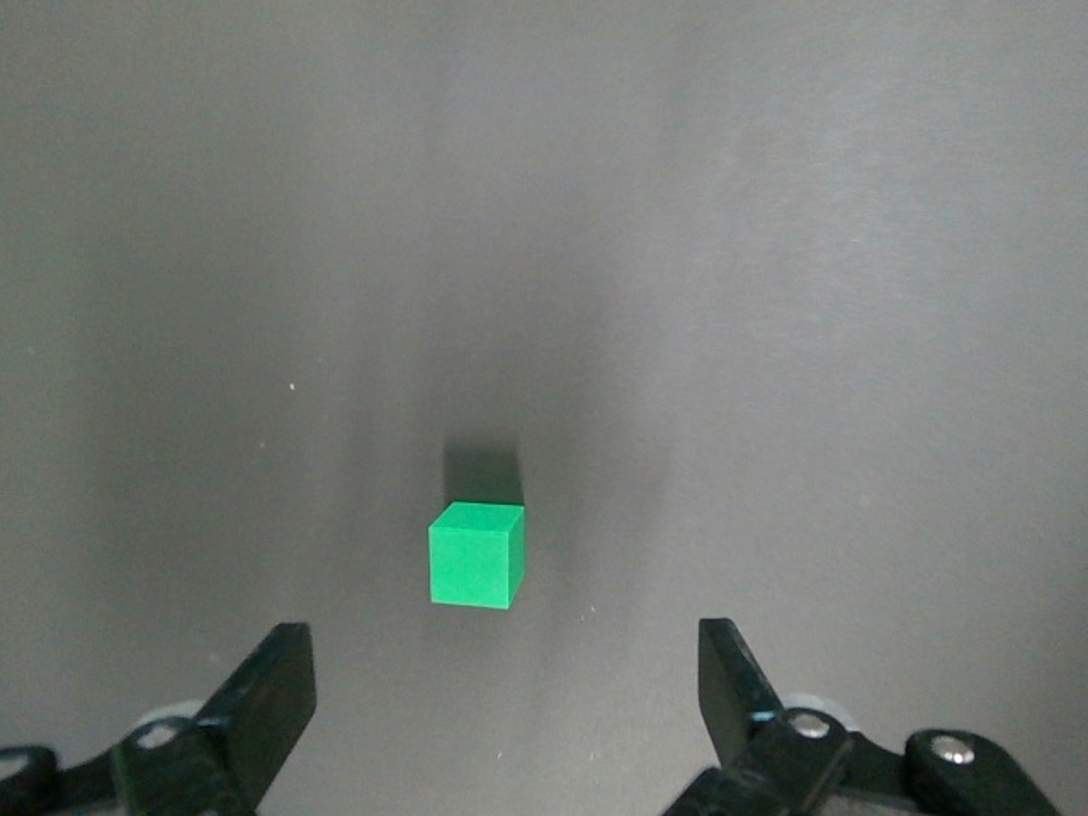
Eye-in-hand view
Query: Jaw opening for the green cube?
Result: 4.1 centimetres
